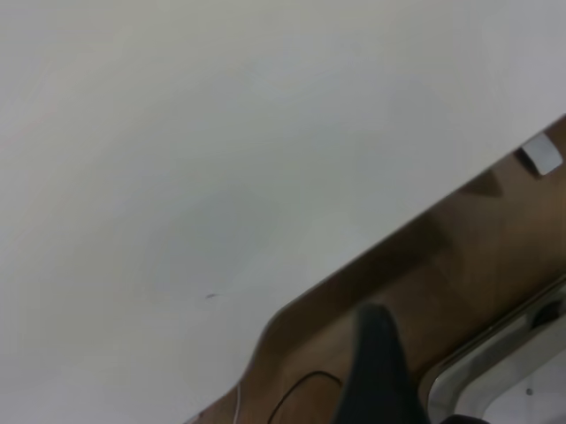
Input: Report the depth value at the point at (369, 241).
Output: About 358 mm
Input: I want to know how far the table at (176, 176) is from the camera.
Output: About 378 mm
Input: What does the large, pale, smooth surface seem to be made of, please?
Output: Possibly laminate or painted board
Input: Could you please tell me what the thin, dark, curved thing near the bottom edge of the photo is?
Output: It looks like a thin dark cable or cord.
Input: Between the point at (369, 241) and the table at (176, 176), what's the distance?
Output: About 140 mm
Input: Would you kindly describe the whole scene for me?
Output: A broad, pale surface with a few small dark marks fills most of the view, and its edge runs diagonally across the photo. Beyond the edge is a brown area with a thin dark curved line, a small pale block-like piece at the right and part of a light grey, rimmed object in the lower right corner. A blurry dark shape, probably part of the gripper, sticks up from the bottom.
